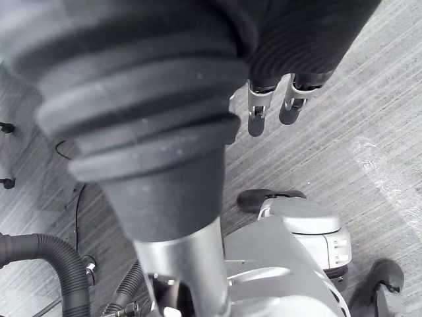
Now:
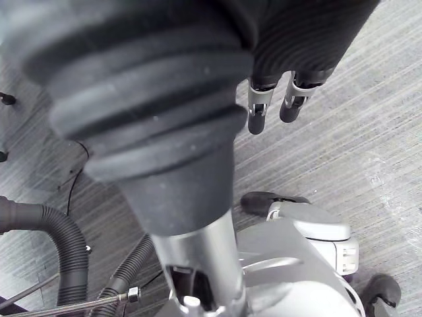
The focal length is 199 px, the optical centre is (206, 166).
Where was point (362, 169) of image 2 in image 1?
[353, 155]
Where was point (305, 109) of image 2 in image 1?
hidden
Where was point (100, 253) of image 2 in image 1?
[111, 266]
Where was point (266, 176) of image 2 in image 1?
[258, 173]
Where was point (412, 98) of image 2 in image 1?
[397, 76]
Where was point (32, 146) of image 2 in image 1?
[36, 170]
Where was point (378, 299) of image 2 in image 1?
[381, 286]
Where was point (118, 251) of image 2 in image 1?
[128, 262]
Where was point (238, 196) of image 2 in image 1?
[233, 196]
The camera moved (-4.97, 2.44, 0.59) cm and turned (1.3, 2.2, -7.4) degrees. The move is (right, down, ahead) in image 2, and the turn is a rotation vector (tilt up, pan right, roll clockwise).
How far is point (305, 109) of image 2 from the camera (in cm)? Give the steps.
Same point in image 1: hidden, so can't triangulate
Depth by eye ≈ 58.2 cm
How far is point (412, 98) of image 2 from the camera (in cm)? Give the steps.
Same point in image 1: (397, 76)
Lens distortion: small
Without the rotation = (397, 76) rotated by (-1.3, -2.2, 7.4) degrees = (390, 108)
Shift in x = 390 - 412 = -22 px
Pixels from centre = 390 - 206 = 184 px
Depth = (focal length × move right - pixels from centre × move ahead) / shift = (199 × (-4.97) - 184 × 0.59) / (-22) = (-989.03 - 108.56) / (-22) = -1097.59 / (-22) = 49.9 cm
